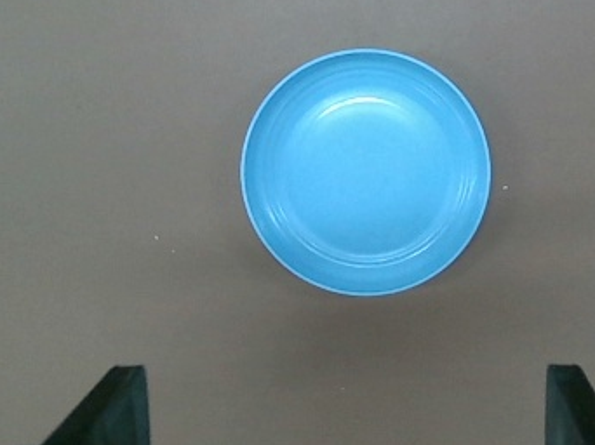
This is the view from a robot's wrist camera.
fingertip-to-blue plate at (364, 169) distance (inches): 15.3
